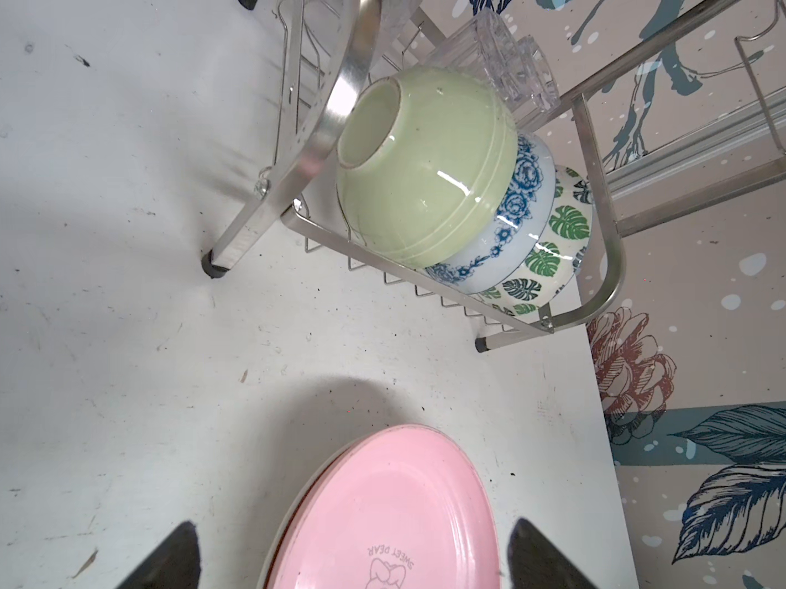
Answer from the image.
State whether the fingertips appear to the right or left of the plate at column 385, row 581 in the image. left
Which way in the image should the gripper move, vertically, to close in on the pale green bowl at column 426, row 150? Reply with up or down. up
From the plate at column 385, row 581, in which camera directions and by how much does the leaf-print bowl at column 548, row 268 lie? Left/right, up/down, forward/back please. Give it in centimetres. right: 12, up: 19, forward: 3
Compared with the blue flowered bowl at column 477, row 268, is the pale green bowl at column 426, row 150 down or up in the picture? up
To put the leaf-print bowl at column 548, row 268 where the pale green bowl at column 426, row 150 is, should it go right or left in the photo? left
